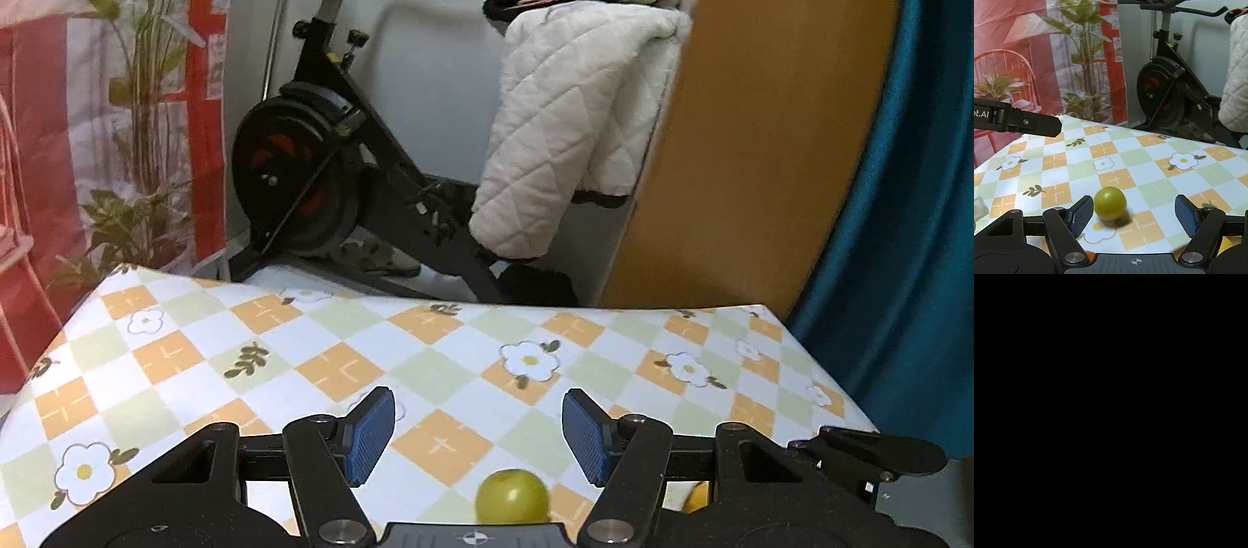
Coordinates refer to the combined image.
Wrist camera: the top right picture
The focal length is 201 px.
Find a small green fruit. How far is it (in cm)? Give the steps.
Pixel: (1110, 203)
Opposite edges: (1108, 186), (1112, 221)
Size in the image = sqrt((1112 - 1108)^2 + (221 - 186)^2) = 35 px
True size ≈ 4.7 cm
Distance from the camera = focal length * true size / size in the image = 201 * 4.7 / 35 = 27.0 cm
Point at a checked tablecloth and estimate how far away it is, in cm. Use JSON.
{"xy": [1210, 174], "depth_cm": 33.5}
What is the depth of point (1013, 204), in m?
0.300
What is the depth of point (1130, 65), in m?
1.418
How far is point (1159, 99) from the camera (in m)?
1.268
